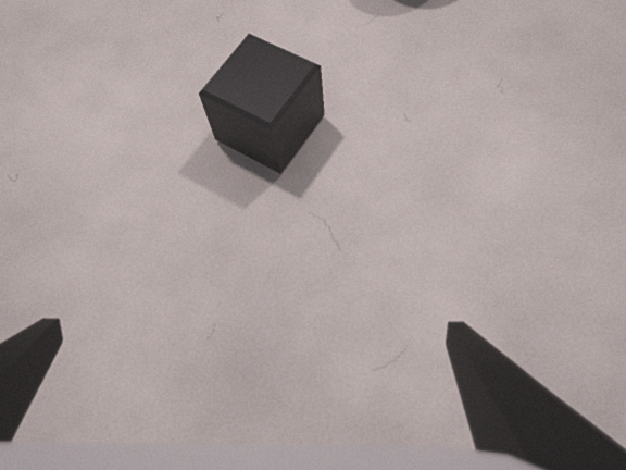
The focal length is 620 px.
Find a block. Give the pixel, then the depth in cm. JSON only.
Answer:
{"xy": [264, 101], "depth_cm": 18.3}

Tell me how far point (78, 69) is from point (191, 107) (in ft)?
0.158

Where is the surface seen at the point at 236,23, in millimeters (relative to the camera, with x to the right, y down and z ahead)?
(-29, -79, 233)

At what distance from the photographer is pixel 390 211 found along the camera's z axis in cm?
19.5

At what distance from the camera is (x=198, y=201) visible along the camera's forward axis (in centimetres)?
20.1

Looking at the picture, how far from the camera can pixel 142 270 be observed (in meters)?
0.192

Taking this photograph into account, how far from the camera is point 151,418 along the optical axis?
17.2 centimetres

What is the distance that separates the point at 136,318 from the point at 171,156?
0.188 ft

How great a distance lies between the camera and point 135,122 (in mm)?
217

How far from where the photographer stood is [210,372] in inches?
6.95

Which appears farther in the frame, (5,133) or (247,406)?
(5,133)

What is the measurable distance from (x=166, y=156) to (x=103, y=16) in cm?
7.1

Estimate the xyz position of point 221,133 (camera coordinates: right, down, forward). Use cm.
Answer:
(-3.0, -3.3, 20.3)

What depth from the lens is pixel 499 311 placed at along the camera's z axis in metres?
0.179

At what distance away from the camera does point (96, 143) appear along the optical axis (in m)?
0.214

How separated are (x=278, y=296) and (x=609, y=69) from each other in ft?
0.447
